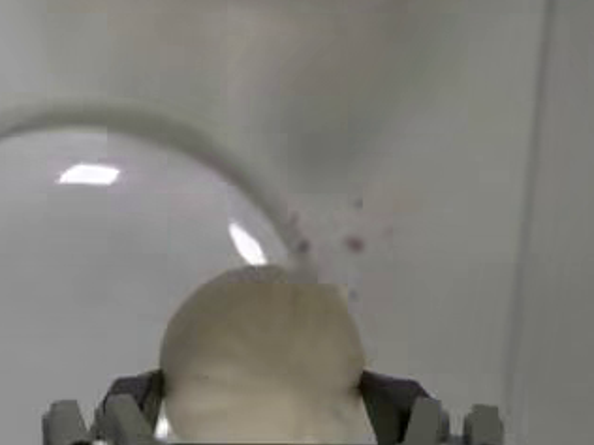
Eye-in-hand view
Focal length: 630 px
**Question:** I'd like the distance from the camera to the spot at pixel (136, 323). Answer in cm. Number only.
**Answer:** 41.2

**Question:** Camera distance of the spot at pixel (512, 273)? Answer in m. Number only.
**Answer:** 0.536

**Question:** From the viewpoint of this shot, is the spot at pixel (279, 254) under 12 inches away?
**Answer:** no

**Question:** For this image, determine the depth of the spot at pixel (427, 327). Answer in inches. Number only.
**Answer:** 19.8

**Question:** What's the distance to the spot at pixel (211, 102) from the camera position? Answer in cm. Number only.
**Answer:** 45.0

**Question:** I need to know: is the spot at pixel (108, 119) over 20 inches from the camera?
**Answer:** no

